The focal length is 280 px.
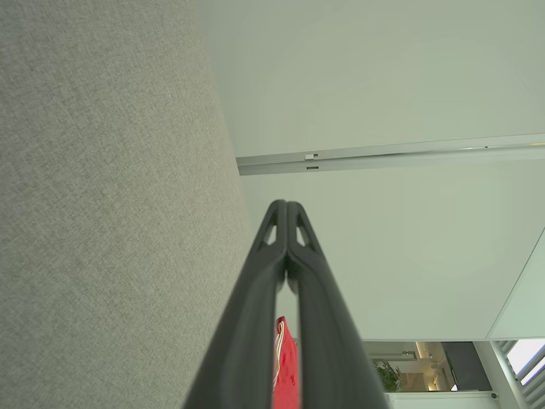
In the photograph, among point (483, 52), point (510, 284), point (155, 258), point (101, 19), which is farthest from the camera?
point (510, 284)

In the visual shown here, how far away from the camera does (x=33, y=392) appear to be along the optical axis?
0.414 feet

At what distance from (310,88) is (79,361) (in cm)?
65.2

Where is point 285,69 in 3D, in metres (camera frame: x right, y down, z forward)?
(0.032, -0.316, 0.636)

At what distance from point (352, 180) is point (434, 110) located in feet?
0.874

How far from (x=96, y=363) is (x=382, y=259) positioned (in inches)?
36.84

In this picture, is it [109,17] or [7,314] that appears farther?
[109,17]

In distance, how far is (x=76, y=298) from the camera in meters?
0.149

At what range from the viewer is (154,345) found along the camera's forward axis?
209 mm

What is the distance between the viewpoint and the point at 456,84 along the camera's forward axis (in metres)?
0.627

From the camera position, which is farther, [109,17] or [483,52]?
[483,52]

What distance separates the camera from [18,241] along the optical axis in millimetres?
121

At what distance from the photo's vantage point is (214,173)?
334 mm

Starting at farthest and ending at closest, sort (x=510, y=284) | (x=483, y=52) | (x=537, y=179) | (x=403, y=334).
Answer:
(x=403, y=334)
(x=510, y=284)
(x=537, y=179)
(x=483, y=52)

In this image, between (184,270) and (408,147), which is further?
(408,147)

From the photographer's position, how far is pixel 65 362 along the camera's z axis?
14.3 cm

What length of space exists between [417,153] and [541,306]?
87.9cm

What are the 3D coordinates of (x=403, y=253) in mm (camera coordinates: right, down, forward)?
(445, 164, 928)

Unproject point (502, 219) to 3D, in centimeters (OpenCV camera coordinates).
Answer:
(69.7, 4.6, 81.1)

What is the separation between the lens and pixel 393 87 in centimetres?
64.1

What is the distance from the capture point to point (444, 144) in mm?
707

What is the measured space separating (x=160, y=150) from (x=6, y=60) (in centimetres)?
11.4

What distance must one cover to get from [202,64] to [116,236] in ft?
0.759
